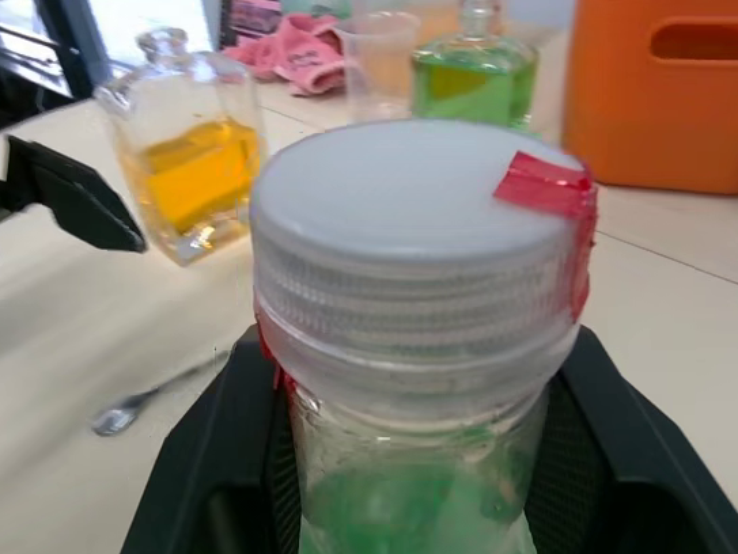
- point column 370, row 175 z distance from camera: 66 mm
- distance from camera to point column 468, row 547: 75 mm
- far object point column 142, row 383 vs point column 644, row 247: Point column 644, row 247
